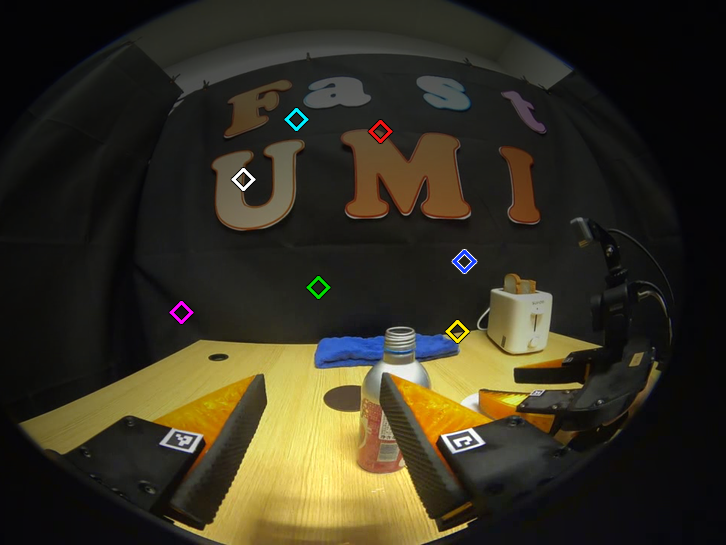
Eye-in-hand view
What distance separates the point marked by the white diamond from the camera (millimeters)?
around 613 millimetres
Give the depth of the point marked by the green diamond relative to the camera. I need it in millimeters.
around 655 millimetres
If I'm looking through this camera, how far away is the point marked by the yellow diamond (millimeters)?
around 728 millimetres
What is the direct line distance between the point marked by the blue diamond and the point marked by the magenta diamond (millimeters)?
around 920 millimetres
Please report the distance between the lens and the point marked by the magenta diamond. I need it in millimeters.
around 609 millimetres
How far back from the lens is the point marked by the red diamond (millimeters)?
around 642 millimetres
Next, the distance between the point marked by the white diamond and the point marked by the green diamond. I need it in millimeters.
around 436 millimetres
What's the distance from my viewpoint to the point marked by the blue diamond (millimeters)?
around 704 millimetres
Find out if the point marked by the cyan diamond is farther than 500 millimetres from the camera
yes
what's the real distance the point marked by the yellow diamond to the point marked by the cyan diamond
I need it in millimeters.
around 929 millimetres
